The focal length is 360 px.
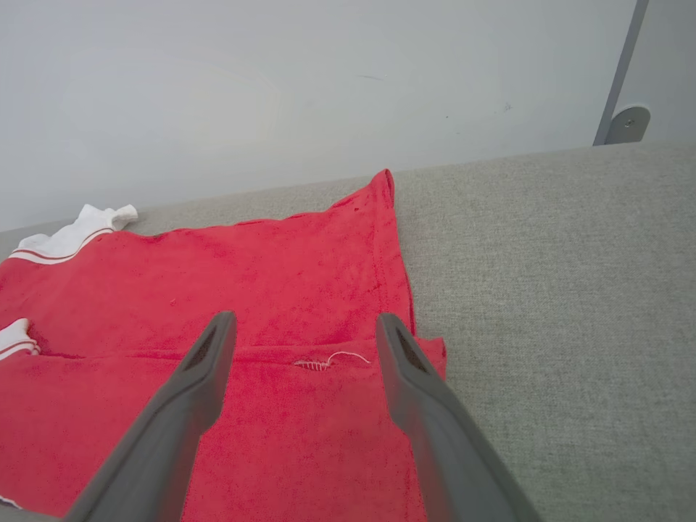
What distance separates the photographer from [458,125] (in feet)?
1.514

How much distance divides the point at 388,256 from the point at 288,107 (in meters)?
0.294

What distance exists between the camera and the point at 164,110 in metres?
0.455

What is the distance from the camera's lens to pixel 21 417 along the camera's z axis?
210 mm

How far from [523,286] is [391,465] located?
5.22 inches

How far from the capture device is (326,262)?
26.4 centimetres

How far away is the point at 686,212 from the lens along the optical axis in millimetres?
251

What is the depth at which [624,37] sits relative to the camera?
0.379 m

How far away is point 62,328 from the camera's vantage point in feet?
0.869

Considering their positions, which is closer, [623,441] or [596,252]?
[623,441]

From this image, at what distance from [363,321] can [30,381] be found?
0.242 meters

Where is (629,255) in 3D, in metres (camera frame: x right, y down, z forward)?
(0.170, -0.003, 0.234)

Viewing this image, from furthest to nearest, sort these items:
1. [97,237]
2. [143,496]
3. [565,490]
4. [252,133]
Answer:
[252,133] → [97,237] → [565,490] → [143,496]

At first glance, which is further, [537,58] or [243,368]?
[537,58]

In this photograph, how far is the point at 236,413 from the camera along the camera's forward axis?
0.653 feet

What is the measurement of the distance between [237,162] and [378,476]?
0.462m

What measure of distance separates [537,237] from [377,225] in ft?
0.352

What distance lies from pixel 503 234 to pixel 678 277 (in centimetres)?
9.5

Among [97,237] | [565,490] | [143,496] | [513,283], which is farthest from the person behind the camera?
[97,237]

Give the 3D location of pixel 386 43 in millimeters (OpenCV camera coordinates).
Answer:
(41, -236, 390)

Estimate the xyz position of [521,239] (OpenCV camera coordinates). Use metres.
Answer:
(0.116, -0.014, 0.256)

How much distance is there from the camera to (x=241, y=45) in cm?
39.2

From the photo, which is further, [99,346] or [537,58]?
[537,58]
